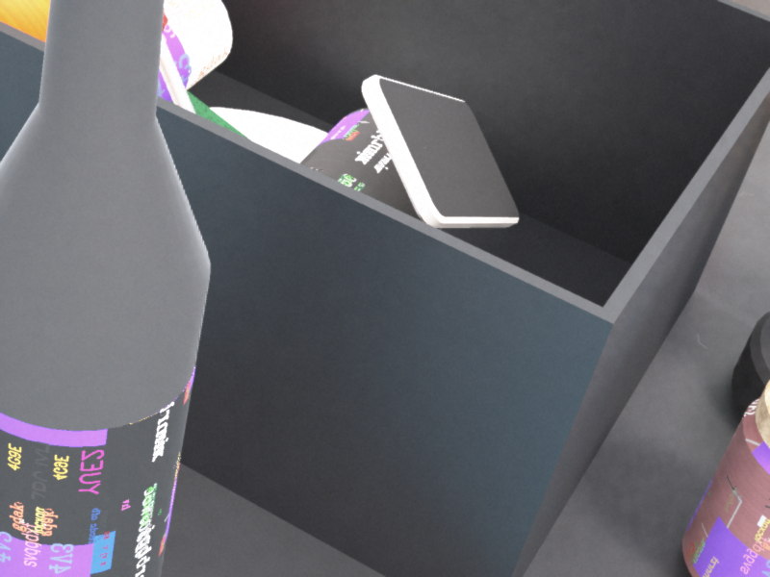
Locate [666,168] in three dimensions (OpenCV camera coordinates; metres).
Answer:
(0.155, -0.066, 0.764)

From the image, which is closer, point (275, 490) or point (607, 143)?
point (275, 490)

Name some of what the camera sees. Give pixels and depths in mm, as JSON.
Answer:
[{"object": "phone", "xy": [440, 156], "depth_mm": 626}]

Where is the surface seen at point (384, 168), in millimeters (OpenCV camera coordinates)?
(0, -56, 646)

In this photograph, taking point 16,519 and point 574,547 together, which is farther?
point 574,547

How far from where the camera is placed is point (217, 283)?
548 millimetres

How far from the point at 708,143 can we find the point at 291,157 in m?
0.234

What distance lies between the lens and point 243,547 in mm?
582

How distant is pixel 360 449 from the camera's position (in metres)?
0.556

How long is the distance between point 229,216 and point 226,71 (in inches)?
14.32

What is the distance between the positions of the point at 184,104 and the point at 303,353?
142mm

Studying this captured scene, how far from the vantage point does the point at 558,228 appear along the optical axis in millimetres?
815

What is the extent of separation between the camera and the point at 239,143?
510 millimetres

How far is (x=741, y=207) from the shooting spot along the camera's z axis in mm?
886

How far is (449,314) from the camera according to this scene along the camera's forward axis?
19.76 inches

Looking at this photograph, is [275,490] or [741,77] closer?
[275,490]

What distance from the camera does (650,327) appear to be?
0.623 m

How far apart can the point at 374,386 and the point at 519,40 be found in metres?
0.301
